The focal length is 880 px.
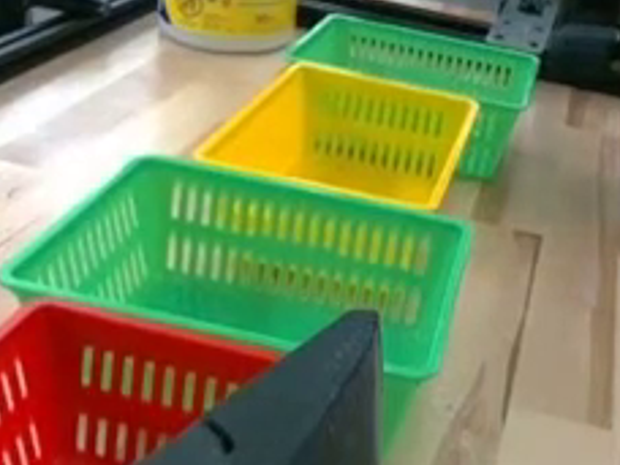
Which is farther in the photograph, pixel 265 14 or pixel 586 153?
pixel 265 14

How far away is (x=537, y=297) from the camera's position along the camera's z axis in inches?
14.54

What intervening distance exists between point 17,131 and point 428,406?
278mm

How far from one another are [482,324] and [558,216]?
9.8cm

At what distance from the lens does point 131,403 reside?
0.301m

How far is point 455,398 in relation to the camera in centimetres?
32.1

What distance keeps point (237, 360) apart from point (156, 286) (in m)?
0.108

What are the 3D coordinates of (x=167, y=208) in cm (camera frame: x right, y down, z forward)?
(-5.9, -1.1, 39.4)

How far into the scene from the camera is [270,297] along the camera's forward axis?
38.1 cm

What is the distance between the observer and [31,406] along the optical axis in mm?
294

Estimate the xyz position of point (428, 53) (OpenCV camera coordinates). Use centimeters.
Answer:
(7.7, -11.5, 55.6)

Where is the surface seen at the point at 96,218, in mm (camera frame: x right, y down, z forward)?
(-78, -6, 346)

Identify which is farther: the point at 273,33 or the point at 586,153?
the point at 273,33

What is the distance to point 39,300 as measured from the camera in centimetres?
29.0

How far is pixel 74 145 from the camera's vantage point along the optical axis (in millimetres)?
473

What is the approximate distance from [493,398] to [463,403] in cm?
1.2

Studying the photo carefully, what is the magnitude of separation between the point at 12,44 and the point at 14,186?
0.154 metres

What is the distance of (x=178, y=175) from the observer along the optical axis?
0.388m

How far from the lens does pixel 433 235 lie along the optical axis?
35.4cm

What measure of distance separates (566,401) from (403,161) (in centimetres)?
20.7
